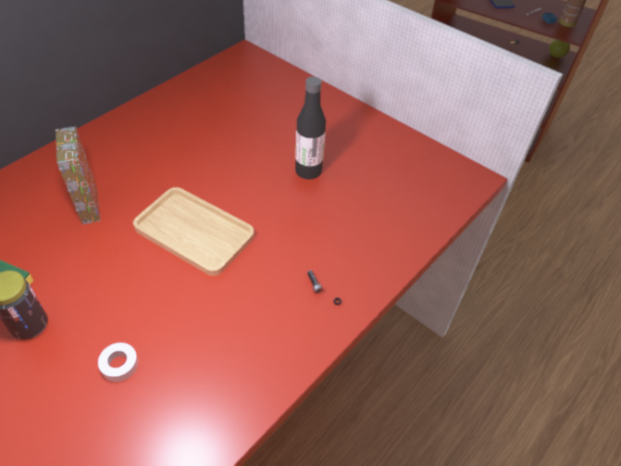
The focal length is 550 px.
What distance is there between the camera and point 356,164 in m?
1.248

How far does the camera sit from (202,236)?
42.78 inches

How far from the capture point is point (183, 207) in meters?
1.134

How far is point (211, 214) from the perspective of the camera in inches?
44.33

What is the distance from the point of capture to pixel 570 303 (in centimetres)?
186.0

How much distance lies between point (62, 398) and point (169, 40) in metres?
0.896

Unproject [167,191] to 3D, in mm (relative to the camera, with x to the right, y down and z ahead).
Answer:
(-300, -87, 1145)

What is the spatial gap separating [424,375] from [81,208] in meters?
1.097

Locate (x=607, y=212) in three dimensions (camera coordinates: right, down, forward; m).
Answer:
(1.133, -0.078, 2.143)

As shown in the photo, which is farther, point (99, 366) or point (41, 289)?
point (41, 289)

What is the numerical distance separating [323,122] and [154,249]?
16.49 inches

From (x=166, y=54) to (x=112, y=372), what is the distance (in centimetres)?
84.1

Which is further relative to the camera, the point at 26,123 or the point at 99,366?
the point at 26,123

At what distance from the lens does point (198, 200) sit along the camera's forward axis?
44.56 inches

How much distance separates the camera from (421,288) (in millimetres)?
1680

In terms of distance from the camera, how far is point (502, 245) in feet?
6.595
